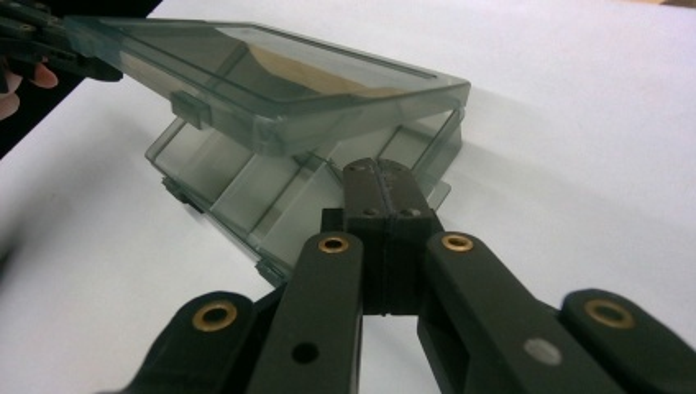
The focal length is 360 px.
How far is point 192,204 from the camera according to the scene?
0.878 feet

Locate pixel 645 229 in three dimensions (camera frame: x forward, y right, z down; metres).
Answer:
(0.169, 0.143, 0.015)

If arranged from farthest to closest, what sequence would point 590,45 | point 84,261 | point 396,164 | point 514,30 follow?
point 84,261, point 514,30, point 590,45, point 396,164

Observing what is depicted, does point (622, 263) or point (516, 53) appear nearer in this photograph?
point (622, 263)

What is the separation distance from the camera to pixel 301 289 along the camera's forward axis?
0.063 meters

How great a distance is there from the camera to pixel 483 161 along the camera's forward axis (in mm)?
217

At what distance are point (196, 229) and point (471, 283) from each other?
25.3cm

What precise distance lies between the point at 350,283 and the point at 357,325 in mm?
10

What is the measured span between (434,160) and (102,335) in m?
0.265

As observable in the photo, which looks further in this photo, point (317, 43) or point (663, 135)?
point (317, 43)

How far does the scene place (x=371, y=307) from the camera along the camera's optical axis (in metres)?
0.086

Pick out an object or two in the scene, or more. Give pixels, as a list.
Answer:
- lid [279, 81]

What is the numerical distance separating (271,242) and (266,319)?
0.134 m

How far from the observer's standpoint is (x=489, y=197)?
0.673 ft

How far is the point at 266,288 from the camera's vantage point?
0.747ft

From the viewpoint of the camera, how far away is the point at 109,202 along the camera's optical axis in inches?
12.98

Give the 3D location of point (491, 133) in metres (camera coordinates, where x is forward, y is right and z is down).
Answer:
(0.223, 0.090, -0.039)

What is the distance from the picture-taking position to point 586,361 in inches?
1.82
